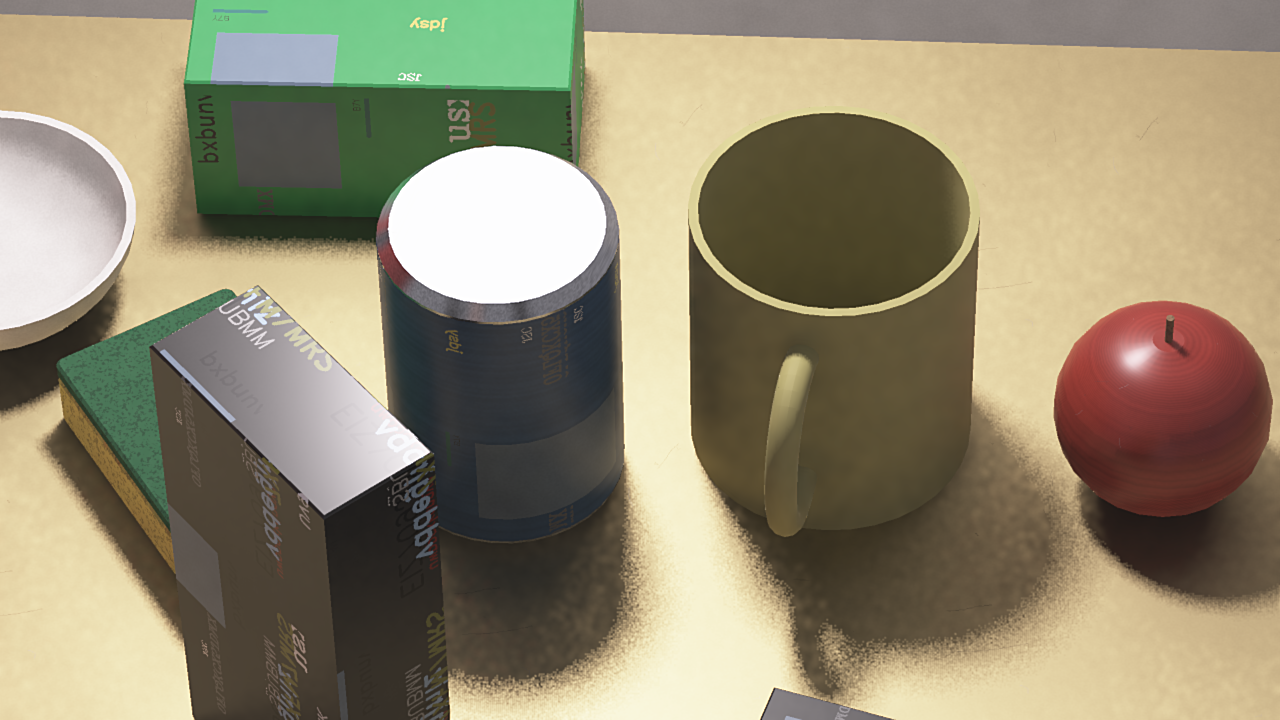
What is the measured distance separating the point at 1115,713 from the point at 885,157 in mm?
190

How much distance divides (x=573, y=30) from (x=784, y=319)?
0.577 ft

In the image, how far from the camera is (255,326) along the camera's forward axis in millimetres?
1579

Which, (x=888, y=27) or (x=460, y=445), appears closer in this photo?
(x=460, y=445)

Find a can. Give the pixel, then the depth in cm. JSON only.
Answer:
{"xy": [506, 338], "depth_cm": 167.1}

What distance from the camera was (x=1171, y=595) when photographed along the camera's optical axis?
172.8 centimetres

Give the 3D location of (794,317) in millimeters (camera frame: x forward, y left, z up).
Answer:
(1678, -47, 13)

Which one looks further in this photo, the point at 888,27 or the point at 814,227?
the point at 888,27

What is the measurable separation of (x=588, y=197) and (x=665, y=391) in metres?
0.114

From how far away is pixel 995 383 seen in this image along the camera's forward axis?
70.42 inches

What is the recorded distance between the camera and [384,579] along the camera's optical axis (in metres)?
1.568

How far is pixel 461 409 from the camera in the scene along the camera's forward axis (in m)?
1.697

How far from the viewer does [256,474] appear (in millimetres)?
1556

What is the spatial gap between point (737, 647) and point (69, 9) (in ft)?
1.550

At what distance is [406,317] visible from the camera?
168.2 cm

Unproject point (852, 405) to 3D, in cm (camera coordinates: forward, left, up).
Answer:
(170.5, -6.5, -1.4)

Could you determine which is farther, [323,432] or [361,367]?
[361,367]

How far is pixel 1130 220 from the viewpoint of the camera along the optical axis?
6.026 feet
